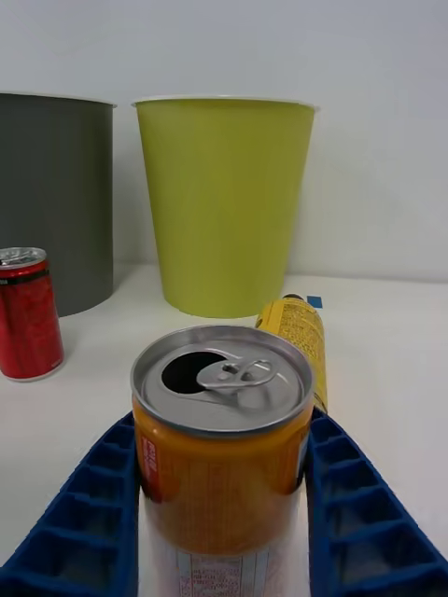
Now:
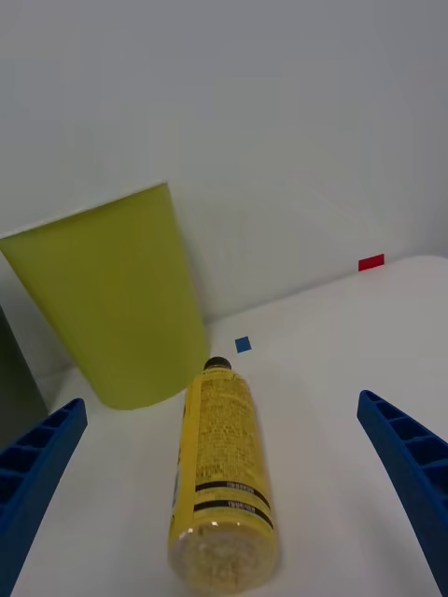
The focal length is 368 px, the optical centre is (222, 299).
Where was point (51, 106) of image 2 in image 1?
[227, 1]
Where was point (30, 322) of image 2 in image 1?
[124, 208]
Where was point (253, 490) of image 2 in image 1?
[321, 401]
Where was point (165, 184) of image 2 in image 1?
[314, 110]
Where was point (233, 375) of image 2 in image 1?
[315, 311]
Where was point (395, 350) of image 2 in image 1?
out of view
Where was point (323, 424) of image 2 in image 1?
[384, 392]
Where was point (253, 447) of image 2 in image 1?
[324, 372]
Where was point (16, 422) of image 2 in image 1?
[90, 283]
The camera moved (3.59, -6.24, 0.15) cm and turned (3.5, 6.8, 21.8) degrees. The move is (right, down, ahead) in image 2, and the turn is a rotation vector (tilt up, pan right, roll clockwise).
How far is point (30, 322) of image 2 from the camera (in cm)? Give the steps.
In image 1: (124, 208)
Lens distortion: small
Without the rotation = (124, 208) rotated by (-3.5, -6.8, -21.8) degrees = (54, 280)
Parallax in y = 280 - 322 = -42 px
Pixels from centre = 280 - 299 = -19 px
Depth = (focal length * move down - pixels from centre * move ahead) / parallax = (368 * (-6.24) - (-19) * 0.15) / (-42) = (-2296.32 - (-2.85)) / (-42) = -2293.47 / (-42) = 54.6 cm
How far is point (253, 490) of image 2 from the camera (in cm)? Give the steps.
In image 1: (321, 401)
Lens distortion: small
Without the rotation = (321, 401) rotated by (-3.5, -6.8, -21.8) degrees = (312, 386)
Parallax in y = 386 - 490 = -104 px
Pixels from centre = 386 - 299 = 87 px
Depth = (focal length * move down - pixels from centre * move ahead) / parallax = (368 * (-6.24) - 87 * 0.15) / (-104) = (-2296.32 - 13.05) / (-104) = -2309.37 / (-104) = 22.2 cm
